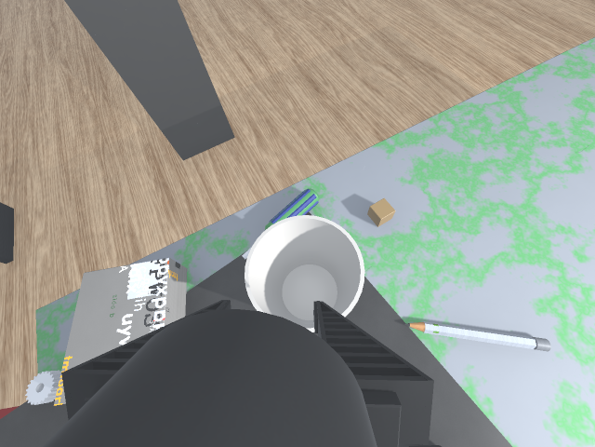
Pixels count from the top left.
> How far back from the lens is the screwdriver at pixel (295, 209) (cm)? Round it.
30 cm.
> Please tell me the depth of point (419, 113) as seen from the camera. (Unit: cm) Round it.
151 cm.
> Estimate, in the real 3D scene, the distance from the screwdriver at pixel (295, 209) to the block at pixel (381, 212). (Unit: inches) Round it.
4 in.
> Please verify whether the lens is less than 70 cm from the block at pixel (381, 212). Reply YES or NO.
YES.
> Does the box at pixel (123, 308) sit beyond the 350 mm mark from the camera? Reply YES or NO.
NO.
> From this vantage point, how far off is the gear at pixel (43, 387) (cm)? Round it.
26 cm.
